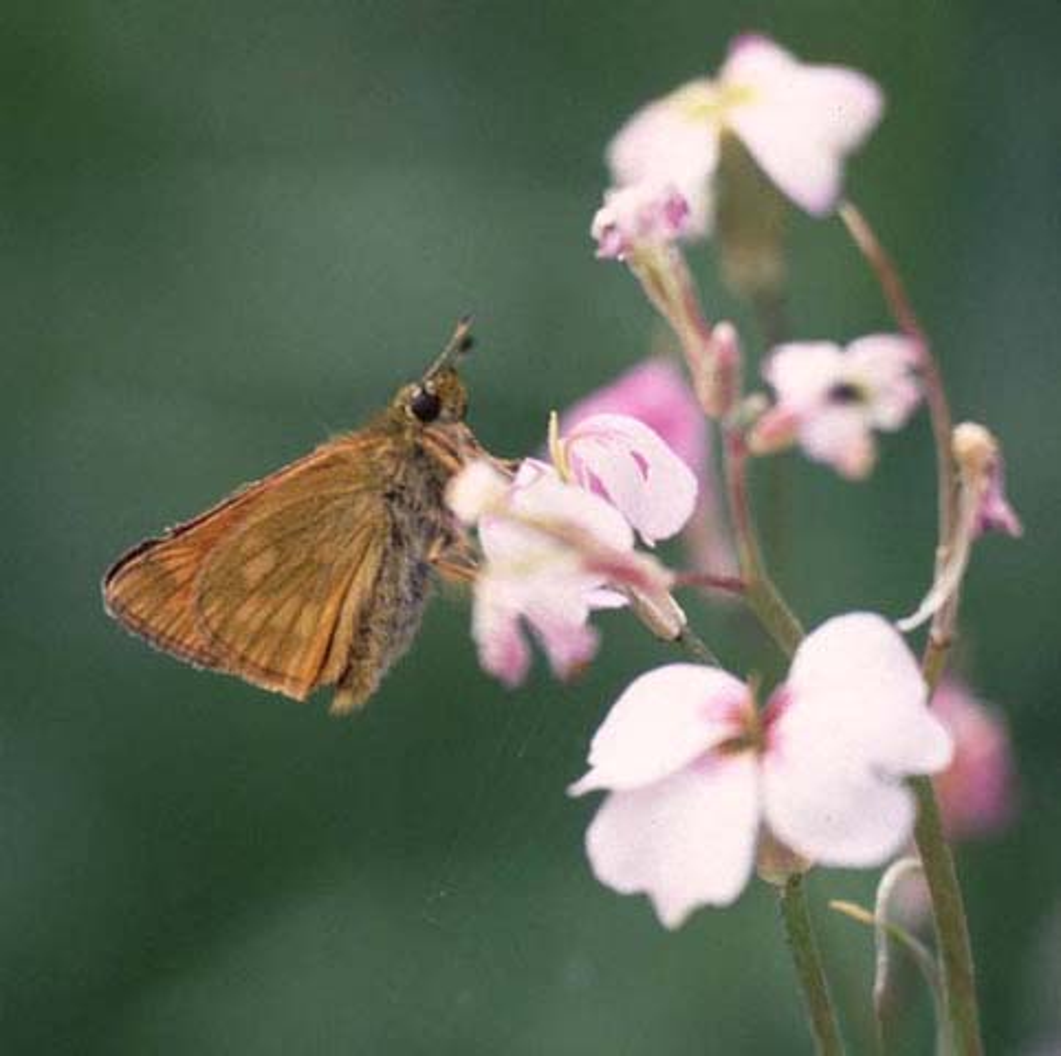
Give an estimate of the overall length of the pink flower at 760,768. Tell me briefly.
1.7 cm or so.
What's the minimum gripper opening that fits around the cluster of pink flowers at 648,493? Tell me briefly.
About 2.6 cm.
